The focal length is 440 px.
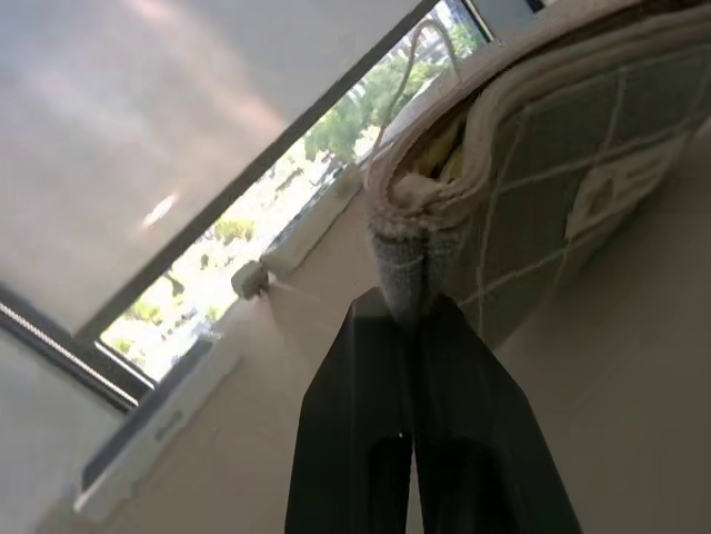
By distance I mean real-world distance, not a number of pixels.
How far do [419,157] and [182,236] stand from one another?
2.545 ft

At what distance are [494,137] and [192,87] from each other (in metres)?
0.827

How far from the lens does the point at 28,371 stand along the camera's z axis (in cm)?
68.5

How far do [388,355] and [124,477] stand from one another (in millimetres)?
402

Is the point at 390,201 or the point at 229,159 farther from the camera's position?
the point at 229,159

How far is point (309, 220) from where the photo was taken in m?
0.539

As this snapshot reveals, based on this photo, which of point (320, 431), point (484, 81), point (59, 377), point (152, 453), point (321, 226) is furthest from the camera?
point (59, 377)

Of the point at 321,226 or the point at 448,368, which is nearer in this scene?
the point at 448,368

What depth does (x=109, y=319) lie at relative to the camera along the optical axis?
730 millimetres

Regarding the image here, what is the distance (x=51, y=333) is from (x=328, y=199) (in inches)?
20.46

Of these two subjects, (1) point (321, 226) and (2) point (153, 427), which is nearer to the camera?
(2) point (153, 427)

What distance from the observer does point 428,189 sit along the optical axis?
0.068 meters

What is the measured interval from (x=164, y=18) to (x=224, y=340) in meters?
0.643

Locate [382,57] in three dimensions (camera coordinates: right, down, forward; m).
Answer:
(0.060, -0.478, 0.981)

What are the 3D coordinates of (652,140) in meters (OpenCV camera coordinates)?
(0.097, -0.042, 0.141)

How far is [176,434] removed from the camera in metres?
0.390

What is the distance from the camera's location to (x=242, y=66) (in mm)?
818

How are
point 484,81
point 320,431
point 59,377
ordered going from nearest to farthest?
1. point 320,431
2. point 484,81
3. point 59,377

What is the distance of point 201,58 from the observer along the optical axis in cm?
78.6

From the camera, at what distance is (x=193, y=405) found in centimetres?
40.4

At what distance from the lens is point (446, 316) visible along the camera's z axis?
0.078 metres

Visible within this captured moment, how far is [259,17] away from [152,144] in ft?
1.059

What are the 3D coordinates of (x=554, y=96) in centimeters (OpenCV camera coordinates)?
(4.3, -3.7, 9.3)
